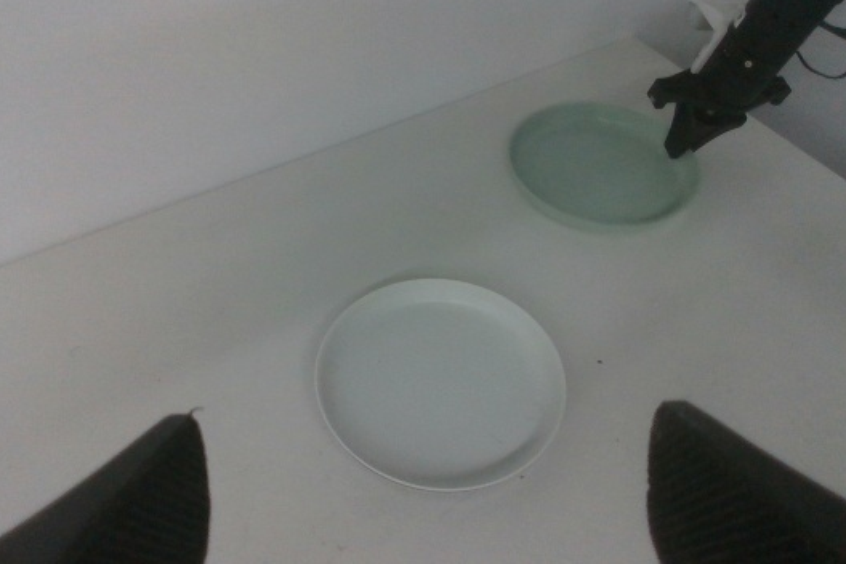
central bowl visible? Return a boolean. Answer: true
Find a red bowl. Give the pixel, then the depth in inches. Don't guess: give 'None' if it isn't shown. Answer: None
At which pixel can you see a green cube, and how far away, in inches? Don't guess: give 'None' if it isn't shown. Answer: None
